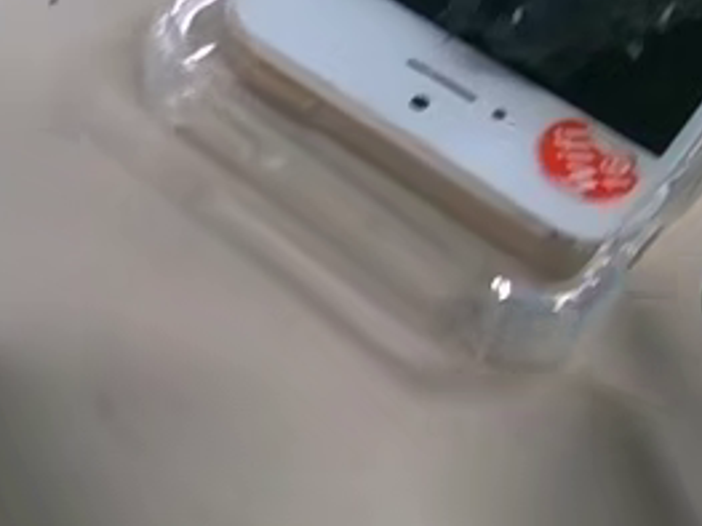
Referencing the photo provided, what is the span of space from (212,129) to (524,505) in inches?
2.16

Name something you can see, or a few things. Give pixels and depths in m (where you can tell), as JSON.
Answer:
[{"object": "clear plastic phone case", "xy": [278, 190]}, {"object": "white smartphone", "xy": [399, 81], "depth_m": 0.120}]

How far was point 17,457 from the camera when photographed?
9.9 cm

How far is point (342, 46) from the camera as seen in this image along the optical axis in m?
0.122

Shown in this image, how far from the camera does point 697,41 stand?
128 mm

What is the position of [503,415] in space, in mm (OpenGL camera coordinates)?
(15, -16, -111)

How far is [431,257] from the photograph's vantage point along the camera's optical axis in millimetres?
116

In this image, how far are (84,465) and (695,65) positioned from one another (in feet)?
0.270

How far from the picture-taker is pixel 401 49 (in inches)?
4.82

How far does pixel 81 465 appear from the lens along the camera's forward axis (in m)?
0.100

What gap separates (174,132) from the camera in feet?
0.407

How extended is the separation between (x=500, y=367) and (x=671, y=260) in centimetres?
2.4

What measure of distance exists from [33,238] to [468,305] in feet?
0.157

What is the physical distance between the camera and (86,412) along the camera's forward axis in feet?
0.338

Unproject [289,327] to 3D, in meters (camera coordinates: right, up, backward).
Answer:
(-0.007, -0.007, -0.113)
